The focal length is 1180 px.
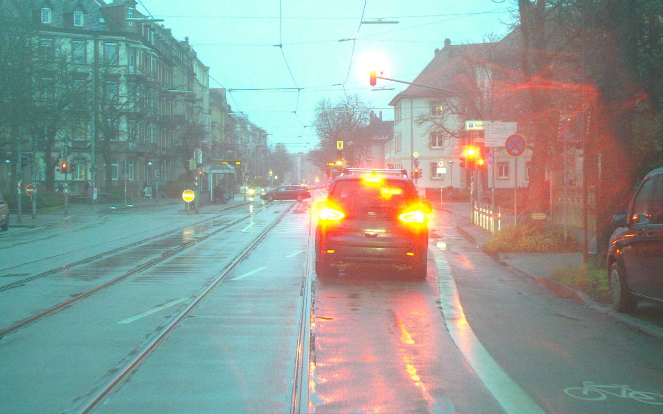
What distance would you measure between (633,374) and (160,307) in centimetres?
646

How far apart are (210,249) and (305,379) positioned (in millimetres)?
52169

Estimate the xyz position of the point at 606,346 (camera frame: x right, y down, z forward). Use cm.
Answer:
(290, 150, 1239)

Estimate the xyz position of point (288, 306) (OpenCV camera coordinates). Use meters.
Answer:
(-0.52, 1.31, 15.06)

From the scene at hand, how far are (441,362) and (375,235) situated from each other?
8473 millimetres

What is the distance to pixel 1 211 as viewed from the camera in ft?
135

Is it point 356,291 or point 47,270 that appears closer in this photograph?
point 356,291

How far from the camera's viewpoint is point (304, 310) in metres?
14.6

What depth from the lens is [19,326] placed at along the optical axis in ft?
42.0

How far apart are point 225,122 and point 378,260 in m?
42.9

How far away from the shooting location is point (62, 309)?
14727 mm

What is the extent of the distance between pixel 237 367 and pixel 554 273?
12723 mm

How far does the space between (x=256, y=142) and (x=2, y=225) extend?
22.2 metres

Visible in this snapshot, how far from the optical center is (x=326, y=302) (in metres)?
15.5

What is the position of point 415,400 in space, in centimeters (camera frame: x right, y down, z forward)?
(62, 142, 854)

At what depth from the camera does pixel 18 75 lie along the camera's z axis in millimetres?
71078

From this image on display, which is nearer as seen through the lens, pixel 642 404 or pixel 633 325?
pixel 642 404

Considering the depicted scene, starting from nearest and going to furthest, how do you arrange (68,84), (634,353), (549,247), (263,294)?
(634,353) → (263,294) → (549,247) → (68,84)

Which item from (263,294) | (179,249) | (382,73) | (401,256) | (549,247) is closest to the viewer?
(263,294)

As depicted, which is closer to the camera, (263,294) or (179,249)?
(263,294)

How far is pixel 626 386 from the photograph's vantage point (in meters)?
9.71

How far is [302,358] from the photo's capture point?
10.8m

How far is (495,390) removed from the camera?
9.07 m
